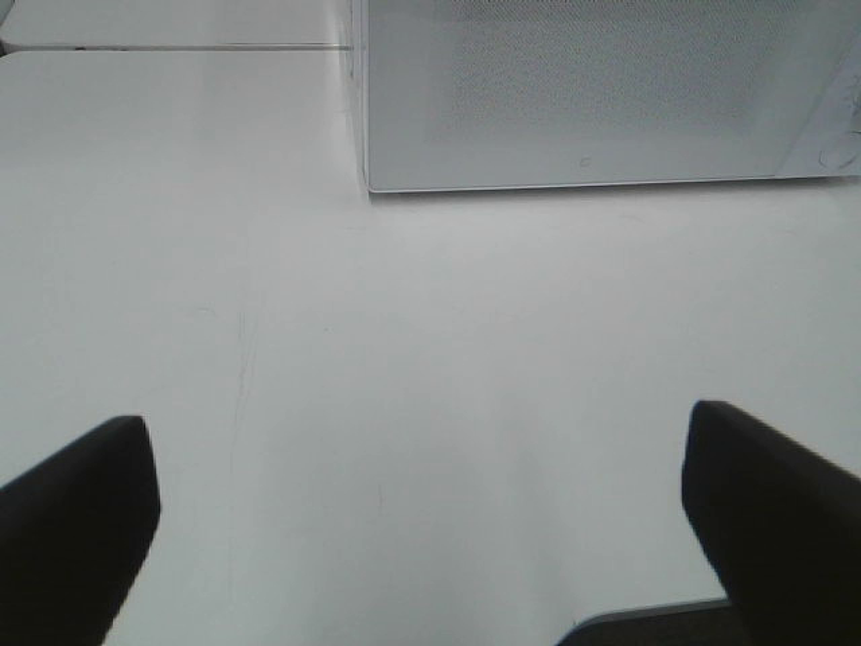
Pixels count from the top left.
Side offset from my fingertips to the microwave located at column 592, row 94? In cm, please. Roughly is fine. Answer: 12 centimetres to the right
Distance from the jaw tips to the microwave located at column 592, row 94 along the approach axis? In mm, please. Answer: 392 millimetres
